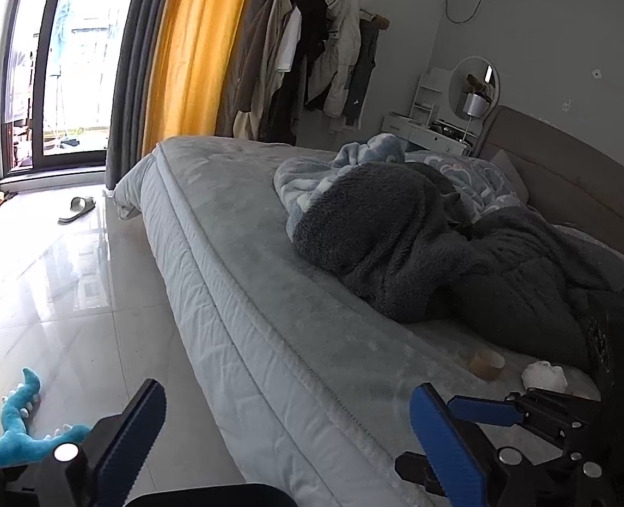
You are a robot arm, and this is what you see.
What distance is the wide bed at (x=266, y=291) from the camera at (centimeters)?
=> 42.4 cm, roughly.
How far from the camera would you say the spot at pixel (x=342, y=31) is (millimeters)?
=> I'd say 1679 mm.
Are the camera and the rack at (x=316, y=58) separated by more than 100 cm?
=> Yes
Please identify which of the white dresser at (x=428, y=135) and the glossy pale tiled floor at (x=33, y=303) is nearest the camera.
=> The glossy pale tiled floor.
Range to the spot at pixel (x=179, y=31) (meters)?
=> Looks like 1.353 m.
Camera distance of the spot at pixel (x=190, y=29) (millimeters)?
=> It's about 1366 mm away.
